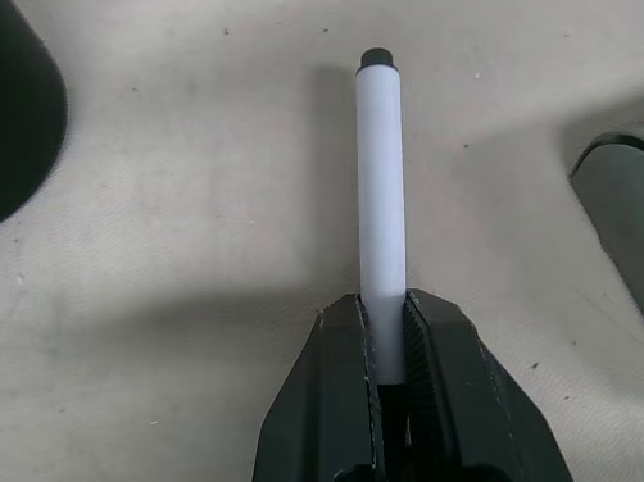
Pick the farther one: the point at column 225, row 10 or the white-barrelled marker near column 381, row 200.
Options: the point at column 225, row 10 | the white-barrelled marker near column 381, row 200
the point at column 225, row 10
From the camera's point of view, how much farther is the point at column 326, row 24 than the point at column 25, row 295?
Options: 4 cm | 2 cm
2 cm
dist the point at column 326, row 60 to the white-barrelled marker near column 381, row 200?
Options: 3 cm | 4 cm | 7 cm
4 cm
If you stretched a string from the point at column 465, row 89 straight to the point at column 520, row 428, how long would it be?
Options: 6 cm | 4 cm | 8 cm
8 cm
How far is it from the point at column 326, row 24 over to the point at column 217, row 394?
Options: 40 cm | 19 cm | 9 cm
9 cm
